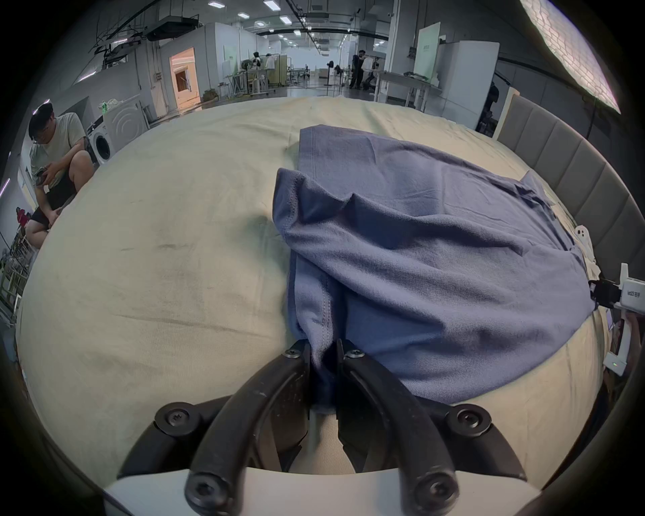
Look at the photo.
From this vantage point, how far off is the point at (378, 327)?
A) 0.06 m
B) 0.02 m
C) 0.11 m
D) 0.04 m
C
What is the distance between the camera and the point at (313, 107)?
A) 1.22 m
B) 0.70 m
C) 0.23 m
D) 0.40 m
D
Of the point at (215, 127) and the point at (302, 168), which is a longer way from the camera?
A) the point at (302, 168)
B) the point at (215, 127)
B
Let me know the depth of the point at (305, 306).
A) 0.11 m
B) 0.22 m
A
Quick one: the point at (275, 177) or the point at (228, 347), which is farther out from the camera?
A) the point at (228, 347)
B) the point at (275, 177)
B
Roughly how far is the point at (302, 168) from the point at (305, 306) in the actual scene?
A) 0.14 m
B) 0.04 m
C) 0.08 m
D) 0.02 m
A
